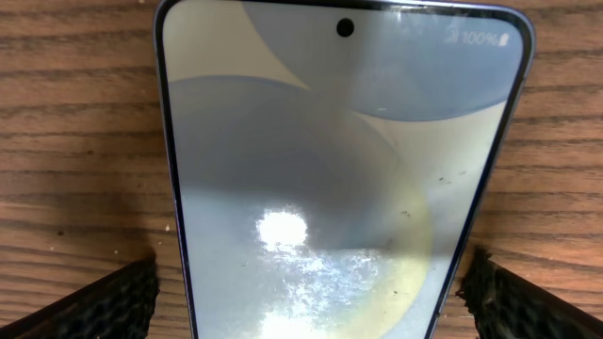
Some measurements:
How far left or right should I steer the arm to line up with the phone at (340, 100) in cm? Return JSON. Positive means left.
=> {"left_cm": -0.9}
